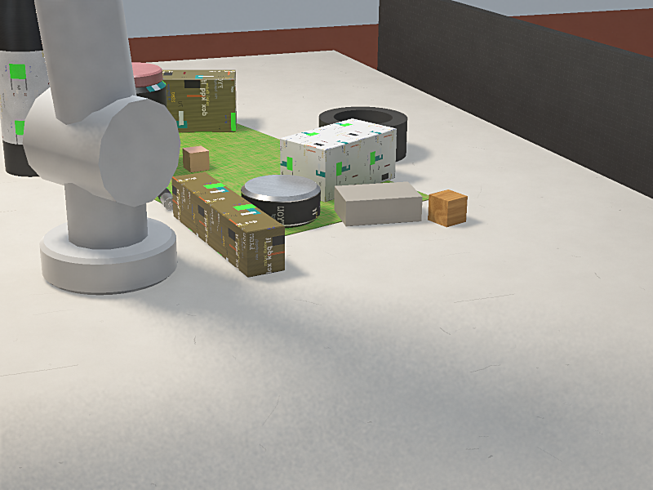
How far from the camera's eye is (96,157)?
90.0cm

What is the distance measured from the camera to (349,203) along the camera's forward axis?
111.6cm

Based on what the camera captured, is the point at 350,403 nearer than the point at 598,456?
No

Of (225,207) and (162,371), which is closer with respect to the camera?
(162,371)

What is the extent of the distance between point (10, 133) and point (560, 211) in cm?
64.6

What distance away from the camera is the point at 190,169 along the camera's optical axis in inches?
51.04

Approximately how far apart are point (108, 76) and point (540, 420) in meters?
0.46

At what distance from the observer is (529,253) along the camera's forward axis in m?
1.06

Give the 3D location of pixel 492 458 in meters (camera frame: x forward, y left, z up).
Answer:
(0.709, -0.110, -0.142)

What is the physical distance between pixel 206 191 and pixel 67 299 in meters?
0.20

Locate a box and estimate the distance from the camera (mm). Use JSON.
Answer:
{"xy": [229, 224], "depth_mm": 1008}

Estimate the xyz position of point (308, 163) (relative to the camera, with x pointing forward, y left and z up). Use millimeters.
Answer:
(1198, 20, 91)

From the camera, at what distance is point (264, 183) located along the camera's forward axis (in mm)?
1146

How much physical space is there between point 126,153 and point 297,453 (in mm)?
339

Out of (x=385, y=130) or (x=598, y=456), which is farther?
(x=385, y=130)

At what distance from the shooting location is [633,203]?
1208 millimetres

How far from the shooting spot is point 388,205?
1126mm

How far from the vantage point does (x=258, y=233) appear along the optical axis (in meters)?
0.98

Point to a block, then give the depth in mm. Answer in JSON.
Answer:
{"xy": [378, 203], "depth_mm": 1123}
